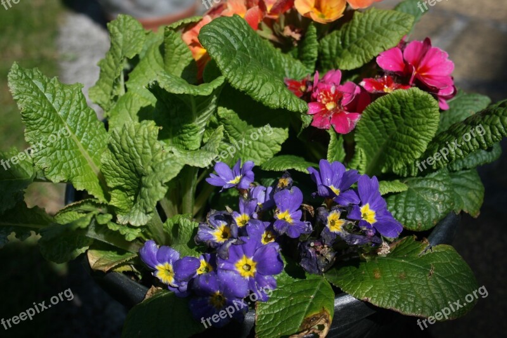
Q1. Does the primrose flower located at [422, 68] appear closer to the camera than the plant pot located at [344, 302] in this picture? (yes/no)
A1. no

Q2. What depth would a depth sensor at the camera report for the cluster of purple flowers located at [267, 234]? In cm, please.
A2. 59.3

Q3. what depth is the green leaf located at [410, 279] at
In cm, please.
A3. 59.4

